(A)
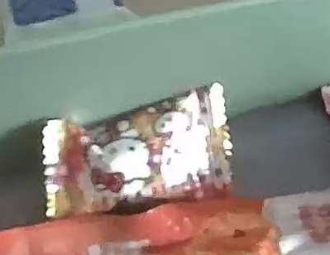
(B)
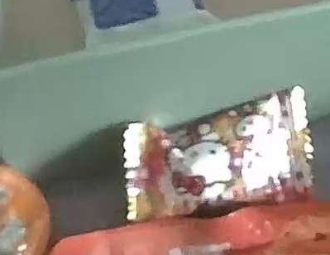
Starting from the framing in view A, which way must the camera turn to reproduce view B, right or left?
left

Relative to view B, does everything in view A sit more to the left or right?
left

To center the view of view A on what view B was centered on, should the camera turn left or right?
left

